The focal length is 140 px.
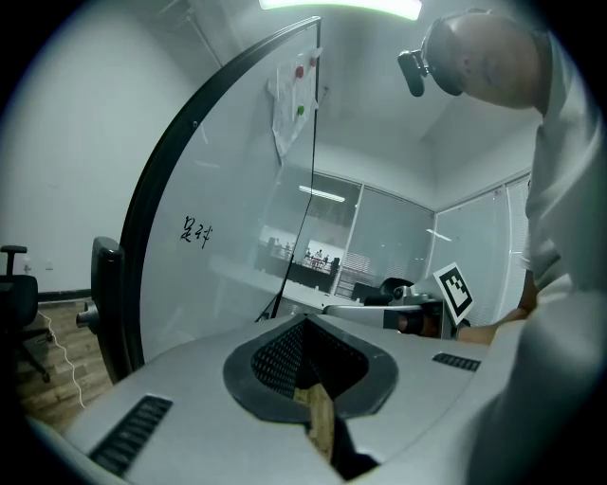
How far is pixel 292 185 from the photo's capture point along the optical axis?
496mm

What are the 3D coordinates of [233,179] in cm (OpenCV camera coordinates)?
(-9.5, -8.8, 17.7)

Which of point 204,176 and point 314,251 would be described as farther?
point 314,251

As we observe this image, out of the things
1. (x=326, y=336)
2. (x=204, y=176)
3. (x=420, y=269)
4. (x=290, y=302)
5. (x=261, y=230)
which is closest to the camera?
(x=326, y=336)

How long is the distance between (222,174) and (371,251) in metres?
1.965

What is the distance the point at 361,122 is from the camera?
1922 mm

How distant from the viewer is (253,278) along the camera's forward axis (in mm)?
391

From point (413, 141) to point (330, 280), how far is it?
277.0cm

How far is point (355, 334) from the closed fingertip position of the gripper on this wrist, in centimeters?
4.4

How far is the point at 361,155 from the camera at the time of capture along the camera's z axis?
1.904 meters

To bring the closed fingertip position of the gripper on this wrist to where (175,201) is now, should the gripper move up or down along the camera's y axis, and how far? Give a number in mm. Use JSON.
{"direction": "up", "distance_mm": 91}

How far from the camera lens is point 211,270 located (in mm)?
186

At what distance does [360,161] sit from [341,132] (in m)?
0.635

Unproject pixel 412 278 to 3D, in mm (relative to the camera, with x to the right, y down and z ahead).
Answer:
(1566, 502, 1741)

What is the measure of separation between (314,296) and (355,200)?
139.1 centimetres

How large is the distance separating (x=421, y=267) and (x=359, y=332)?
2400mm

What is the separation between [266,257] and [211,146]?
1.212 feet

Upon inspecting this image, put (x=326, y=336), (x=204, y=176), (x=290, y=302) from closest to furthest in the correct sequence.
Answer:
(x=326, y=336) < (x=204, y=176) < (x=290, y=302)

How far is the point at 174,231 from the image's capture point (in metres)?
0.110

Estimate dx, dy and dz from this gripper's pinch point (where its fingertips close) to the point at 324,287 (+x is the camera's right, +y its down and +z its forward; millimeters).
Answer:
(278, 532, 1719)

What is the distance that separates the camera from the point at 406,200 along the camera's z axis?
1814 mm

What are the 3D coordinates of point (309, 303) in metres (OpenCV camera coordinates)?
(0.066, 0.608, 1.374)

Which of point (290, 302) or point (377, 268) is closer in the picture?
point (290, 302)

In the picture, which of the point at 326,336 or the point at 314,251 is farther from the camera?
the point at 314,251

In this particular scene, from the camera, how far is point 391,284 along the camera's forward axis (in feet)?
3.515

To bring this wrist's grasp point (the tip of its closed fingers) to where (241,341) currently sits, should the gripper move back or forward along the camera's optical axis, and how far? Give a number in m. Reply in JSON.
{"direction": "back", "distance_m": 0.048}

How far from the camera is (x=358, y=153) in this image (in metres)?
1.909
